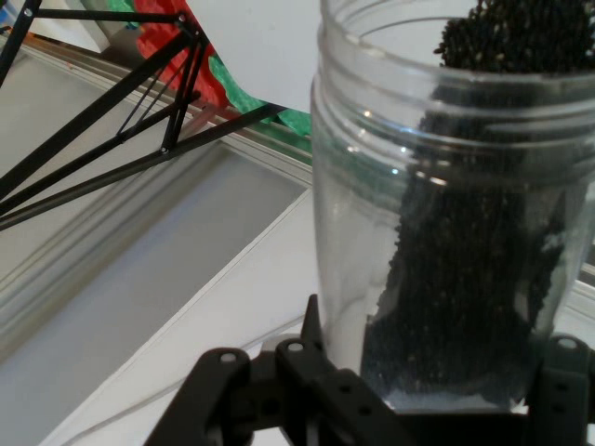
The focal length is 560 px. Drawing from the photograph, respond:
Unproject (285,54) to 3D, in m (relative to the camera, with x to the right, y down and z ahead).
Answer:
(-0.011, -0.170, 0.565)

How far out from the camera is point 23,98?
1973 millimetres

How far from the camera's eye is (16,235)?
1.178m

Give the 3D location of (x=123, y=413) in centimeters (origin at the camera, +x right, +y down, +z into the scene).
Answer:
(-22.5, 24.5, 73.2)

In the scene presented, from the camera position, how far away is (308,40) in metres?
0.512

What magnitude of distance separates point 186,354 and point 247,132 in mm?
381

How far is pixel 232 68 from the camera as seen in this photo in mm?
698

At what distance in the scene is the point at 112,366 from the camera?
0.803m

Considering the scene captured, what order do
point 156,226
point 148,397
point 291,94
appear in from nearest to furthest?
point 291,94, point 148,397, point 156,226

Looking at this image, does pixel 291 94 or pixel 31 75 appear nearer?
pixel 291 94

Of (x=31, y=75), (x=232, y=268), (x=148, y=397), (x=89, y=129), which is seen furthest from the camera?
(x=31, y=75)

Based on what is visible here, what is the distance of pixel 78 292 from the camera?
968 mm

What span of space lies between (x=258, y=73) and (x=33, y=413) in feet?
1.925

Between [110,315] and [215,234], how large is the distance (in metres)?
0.206

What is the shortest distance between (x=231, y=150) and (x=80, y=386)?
0.466m

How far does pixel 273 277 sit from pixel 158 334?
18.6 cm

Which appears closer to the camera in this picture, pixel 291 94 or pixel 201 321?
pixel 291 94

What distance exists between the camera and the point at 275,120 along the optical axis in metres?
0.897

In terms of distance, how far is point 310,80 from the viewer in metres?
0.565

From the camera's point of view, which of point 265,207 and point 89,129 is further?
point 89,129

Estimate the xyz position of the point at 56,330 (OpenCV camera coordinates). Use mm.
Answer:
(-394, 175, 929)

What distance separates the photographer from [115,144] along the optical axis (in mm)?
903

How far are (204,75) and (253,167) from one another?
17.3 centimetres
